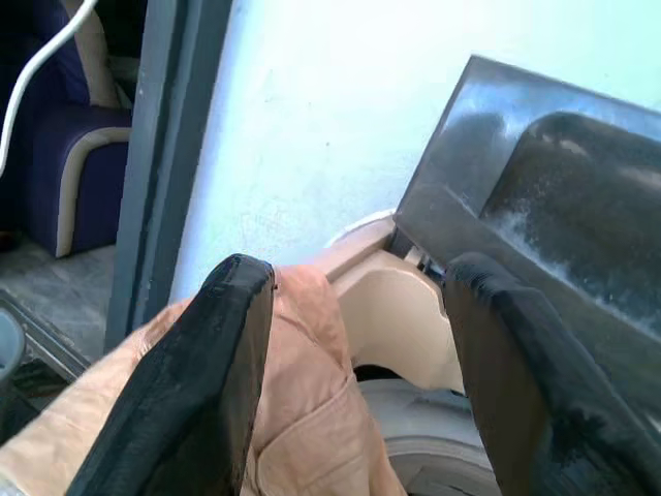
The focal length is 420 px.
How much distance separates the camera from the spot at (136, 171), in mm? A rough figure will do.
approx. 625 mm
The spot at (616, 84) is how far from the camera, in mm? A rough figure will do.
approx. 396 mm
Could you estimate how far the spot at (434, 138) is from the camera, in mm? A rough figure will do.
approx. 303 mm
